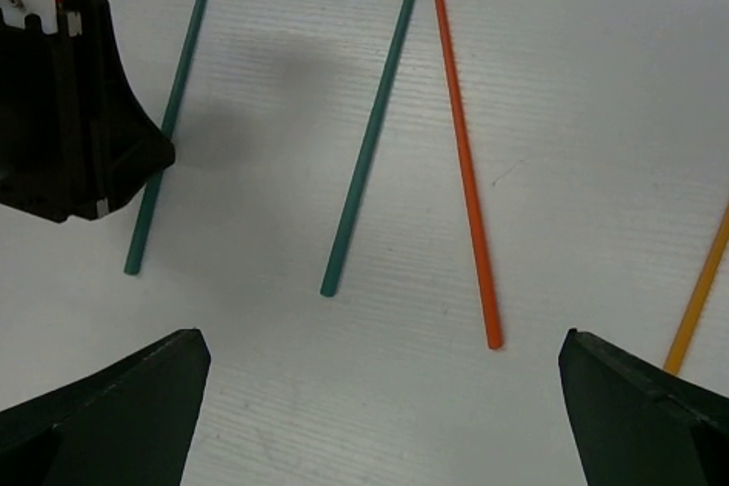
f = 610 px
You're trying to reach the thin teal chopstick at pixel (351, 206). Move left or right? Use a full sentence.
Measured against the claw, the thin teal chopstick at pixel (351, 206) lies left.
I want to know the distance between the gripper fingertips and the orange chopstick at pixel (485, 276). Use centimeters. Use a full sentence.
Measured at the fingertips, my distance to the orange chopstick at pixel (485, 276) is 16 centimeters.
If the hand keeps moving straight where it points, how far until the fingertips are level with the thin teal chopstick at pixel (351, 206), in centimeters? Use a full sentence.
In the gripper's forward direction, the gap from the tips to the thin teal chopstick at pixel (351, 206) measures 15 centimeters.
